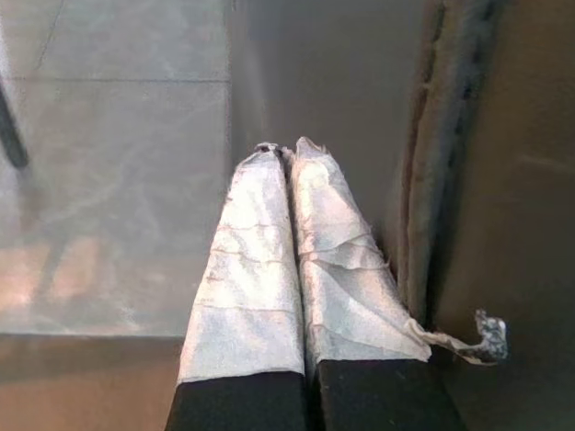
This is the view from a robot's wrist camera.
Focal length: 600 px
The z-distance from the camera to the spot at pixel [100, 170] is 98.4cm.
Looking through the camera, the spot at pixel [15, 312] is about 81.6cm away.
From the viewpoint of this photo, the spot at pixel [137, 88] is 111.5cm away.
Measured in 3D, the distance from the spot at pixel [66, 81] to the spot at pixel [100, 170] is 24.5cm.
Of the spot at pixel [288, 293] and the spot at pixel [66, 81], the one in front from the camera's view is the spot at pixel [288, 293].
